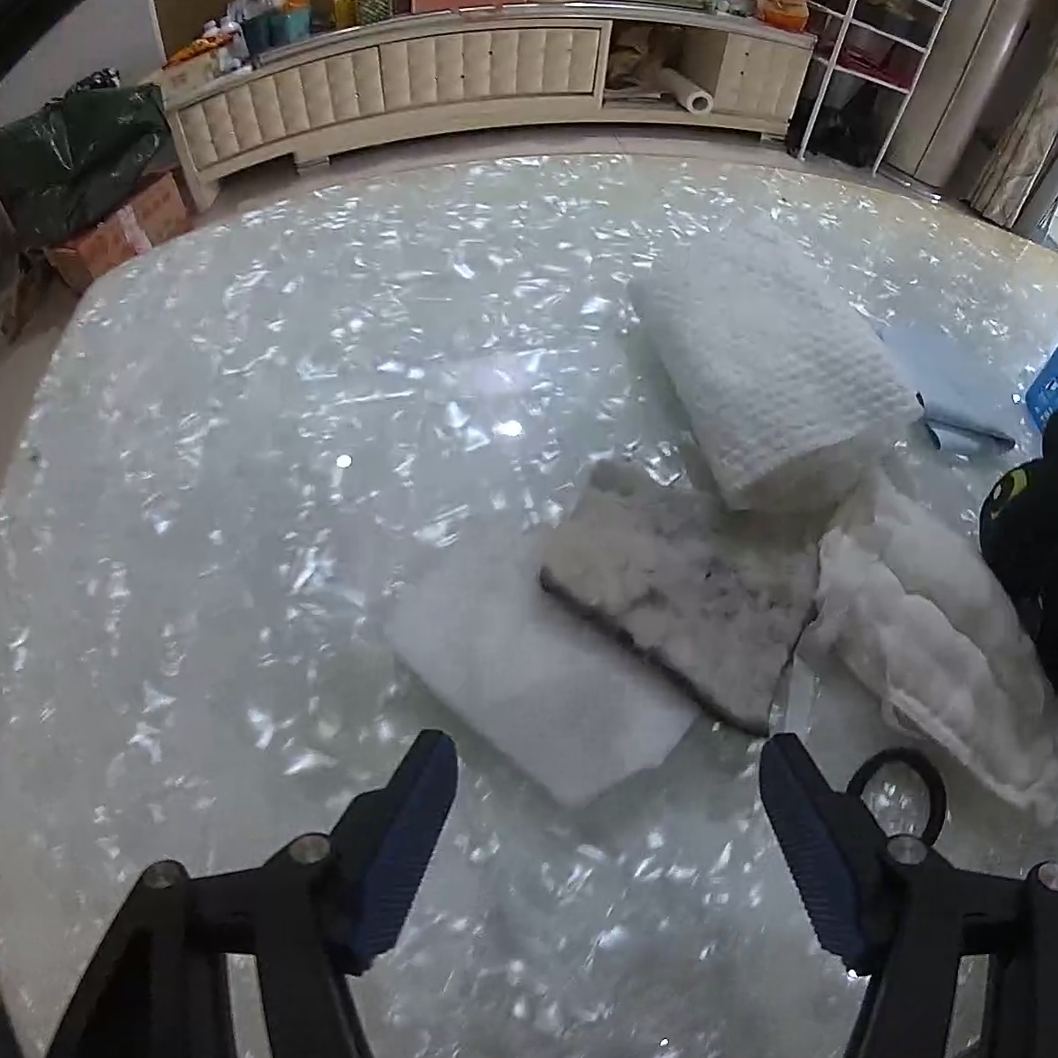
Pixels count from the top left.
1. Toward which side of the frame must the light blue cloth near (958, 384) be moved to get to the folded white waffle towel near (767, 374)? Say left or right.
Left
2. Reply with right or left: which side of the folded white waffle towel near (767, 374) is the white quilted cloth near (931, 637) on in the image?
Right
3. What depth direction, closer to the camera or farther from it, takes the white quilted cloth near (931, 637) to the light blue cloth near (958, 384)?
Farther
4. Tell me whether the white quilted cloth near (931, 637) needs to go down or up in the image to reach the folded white waffle towel near (767, 374).
Up
5. Take the white quilted cloth near (931, 637) as the reference point: in the frame, is the light blue cloth near (958, 384) up or down from it?
Up
